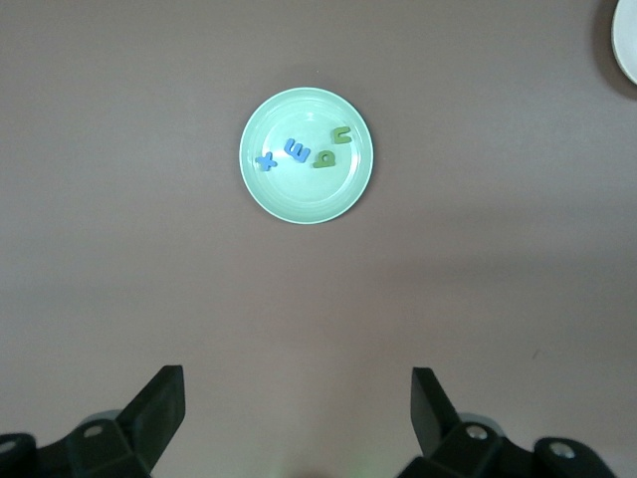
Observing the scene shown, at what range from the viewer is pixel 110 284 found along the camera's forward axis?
0.648 m

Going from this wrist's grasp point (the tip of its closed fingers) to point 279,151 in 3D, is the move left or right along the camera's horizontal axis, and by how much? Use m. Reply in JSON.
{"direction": "left", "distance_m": 0.055}

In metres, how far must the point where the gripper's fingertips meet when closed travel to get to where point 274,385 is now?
0.541

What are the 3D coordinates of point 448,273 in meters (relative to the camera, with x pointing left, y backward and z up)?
(-0.203, -0.617, -0.048)

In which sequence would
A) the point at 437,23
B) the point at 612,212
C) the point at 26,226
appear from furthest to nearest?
the point at 26,226, the point at 612,212, the point at 437,23

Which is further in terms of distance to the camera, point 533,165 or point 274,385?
point 274,385

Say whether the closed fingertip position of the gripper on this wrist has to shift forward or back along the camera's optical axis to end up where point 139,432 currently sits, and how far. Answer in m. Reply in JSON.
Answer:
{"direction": "back", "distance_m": 0.048}

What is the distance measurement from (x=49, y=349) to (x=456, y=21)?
0.854 meters

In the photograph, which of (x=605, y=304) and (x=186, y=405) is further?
(x=186, y=405)

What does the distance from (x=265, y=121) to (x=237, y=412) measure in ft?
1.633

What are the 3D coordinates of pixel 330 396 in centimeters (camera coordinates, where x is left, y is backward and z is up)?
(-1.6, -66.6, -26.6)

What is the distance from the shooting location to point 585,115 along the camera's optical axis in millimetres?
565

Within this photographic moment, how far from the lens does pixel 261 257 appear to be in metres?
0.628

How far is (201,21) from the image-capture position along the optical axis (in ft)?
1.861

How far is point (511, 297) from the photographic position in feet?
2.032

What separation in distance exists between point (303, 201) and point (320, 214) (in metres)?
0.036

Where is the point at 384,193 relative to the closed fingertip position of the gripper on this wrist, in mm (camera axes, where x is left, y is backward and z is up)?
(-108, -436, 139)

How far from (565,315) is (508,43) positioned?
0.430 meters

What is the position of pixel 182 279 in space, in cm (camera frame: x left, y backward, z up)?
(23.1, -64.1, -6.0)

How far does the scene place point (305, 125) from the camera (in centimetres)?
58.4

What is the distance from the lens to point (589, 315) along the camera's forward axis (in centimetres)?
61.9

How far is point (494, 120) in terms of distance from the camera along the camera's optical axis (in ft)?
1.880

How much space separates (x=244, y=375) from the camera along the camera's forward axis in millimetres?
667

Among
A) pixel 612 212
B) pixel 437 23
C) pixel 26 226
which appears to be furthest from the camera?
pixel 26 226

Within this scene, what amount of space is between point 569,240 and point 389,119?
340 millimetres

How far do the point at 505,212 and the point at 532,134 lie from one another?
0.398 feet
